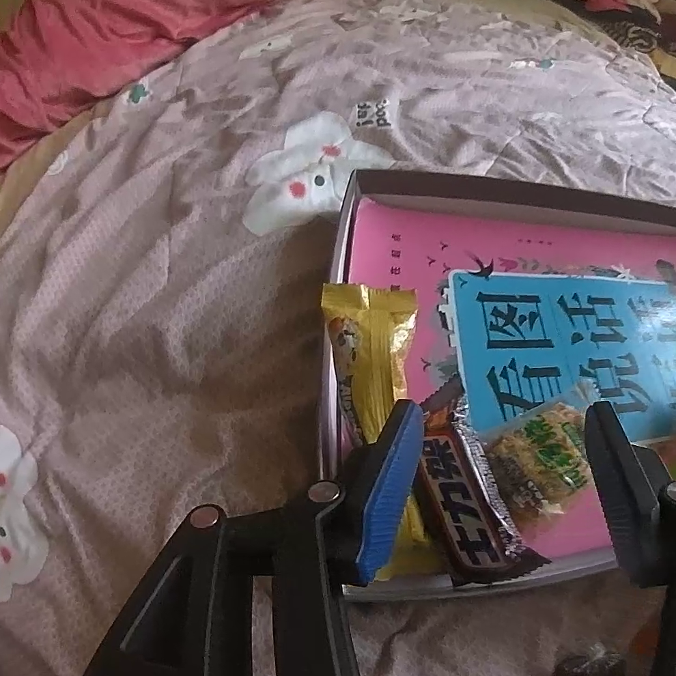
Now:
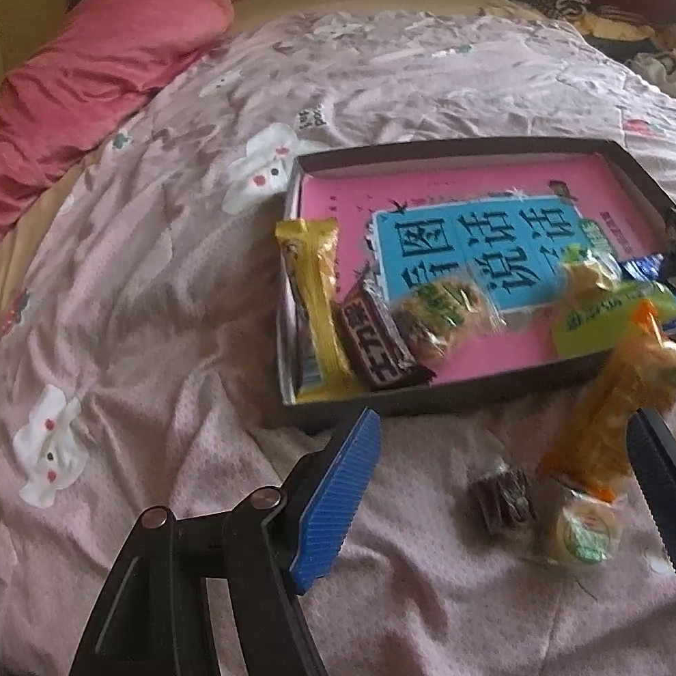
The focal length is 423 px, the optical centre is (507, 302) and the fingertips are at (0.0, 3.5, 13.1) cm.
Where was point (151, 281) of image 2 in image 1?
[135, 315]
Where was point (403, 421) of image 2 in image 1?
[489, 603]
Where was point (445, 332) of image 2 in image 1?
[561, 497]
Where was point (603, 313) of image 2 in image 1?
out of view
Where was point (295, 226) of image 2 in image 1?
[352, 296]
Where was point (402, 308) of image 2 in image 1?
[502, 451]
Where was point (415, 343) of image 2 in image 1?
[520, 510]
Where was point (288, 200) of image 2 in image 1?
[338, 234]
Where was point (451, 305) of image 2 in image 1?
[572, 459]
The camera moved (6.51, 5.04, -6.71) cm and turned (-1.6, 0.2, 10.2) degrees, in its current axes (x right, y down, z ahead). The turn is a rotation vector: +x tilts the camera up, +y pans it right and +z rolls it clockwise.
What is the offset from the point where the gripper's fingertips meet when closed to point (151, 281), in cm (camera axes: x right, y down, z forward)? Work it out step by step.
In image 1: (135, 315)
Lens distortion: too large to triangulate
Depth ≈ 21.8 cm
Right of the camera ≈ -25.0 cm
Down from the camera ≈ -1.5 cm
Offset = (right, down, depth) - fingertips = (-25.0, -1.5, 21.8) - (0.0, 3.5, 13.1) = (-25.0, -5.0, 8.7) cm
Between the fingers? no
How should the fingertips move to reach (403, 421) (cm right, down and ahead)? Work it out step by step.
In image 1: (489, 603)
Lens distortion: too large to triangulate
Depth ≈ 20.3 cm
Right of the camera ≈ -5.3 cm
Down from the camera ≈ 6.0 cm
Offset = (right, down, depth) - fingertips = (-5.3, 6.0, 20.3) - (0.0, 3.5, 13.1) = (-5.3, 2.5, 7.2) cm
Between the fingers? no
